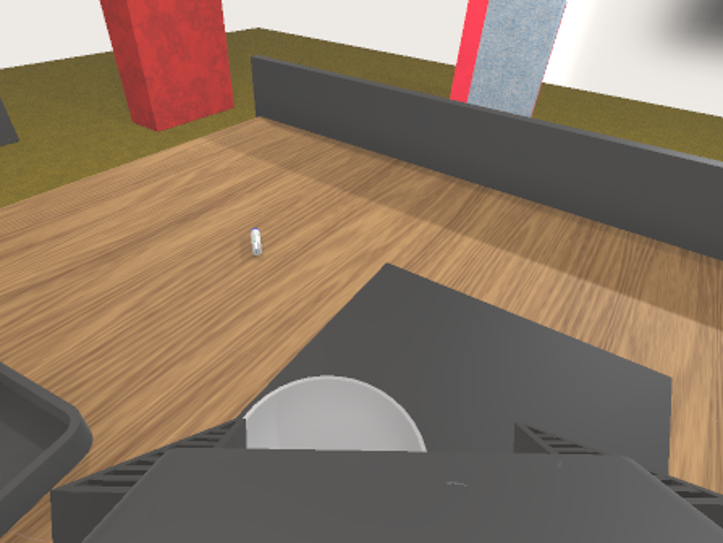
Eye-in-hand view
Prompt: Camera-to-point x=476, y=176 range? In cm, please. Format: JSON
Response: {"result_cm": 66.8}

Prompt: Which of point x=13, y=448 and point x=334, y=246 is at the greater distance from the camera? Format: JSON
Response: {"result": "point x=334, y=246"}

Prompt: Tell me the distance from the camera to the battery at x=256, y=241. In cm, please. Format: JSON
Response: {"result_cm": 49.5}

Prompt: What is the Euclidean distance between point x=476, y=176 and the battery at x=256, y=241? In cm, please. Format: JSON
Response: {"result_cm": 36.5}

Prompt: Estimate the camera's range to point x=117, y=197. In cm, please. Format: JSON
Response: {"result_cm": 57.2}

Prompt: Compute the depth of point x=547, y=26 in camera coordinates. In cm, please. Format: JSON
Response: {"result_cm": 165.3}

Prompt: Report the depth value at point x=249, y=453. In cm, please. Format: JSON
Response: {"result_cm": 9.7}

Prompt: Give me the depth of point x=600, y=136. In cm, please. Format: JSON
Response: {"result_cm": 55.8}

